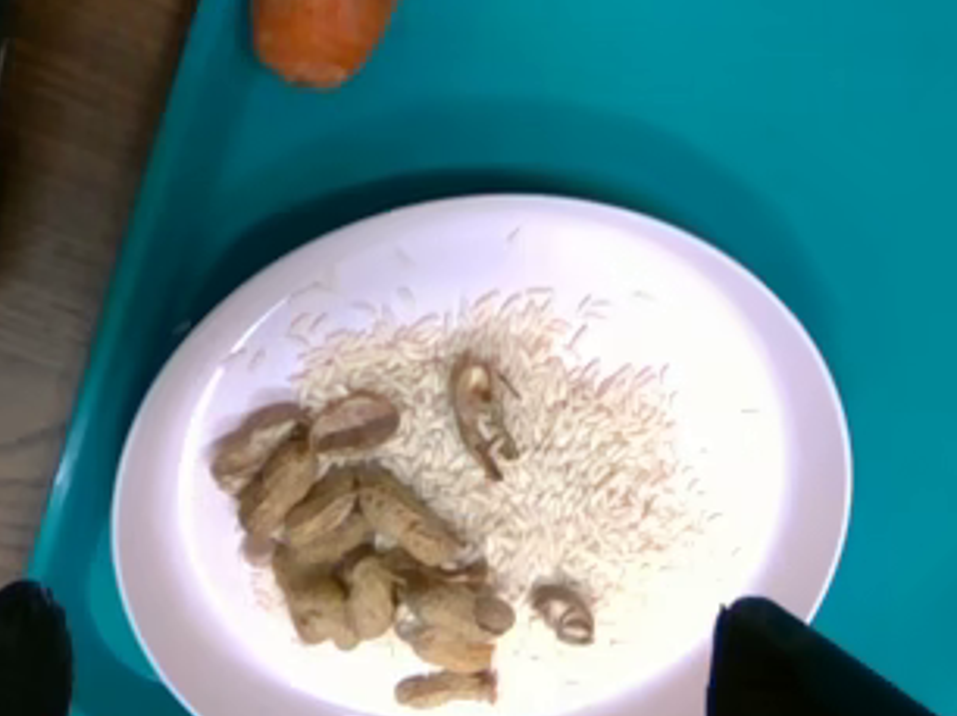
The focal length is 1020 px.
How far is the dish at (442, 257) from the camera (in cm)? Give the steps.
Actual span: about 18.3 cm
Edge pixels: (117, 503), (845, 503)
Span in the image = 845 - 117 = 728 px
Distance from the camera = focal length * actual span / span in the image = 1020 * 18.3 / 728 = 25.6 cm
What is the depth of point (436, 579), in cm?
24.7
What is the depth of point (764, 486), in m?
0.268
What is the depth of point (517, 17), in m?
0.223
